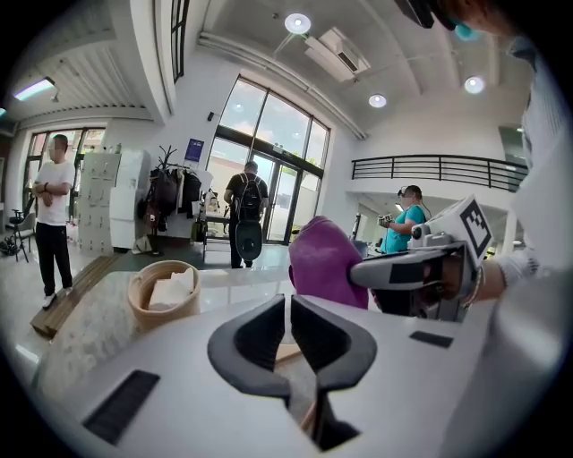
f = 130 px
- foreground pick, pixel (217, 252) vs pixel (292, 154): pixel (217, 252)
- depth of pixel (281, 233) (meters): 3.97
- pixel (264, 231) depth value (meters): 3.67
- pixel (317, 145) range from camera (meters): 4.07
- line length pixel (217, 252) to pixel (370, 222) (meters): 6.48
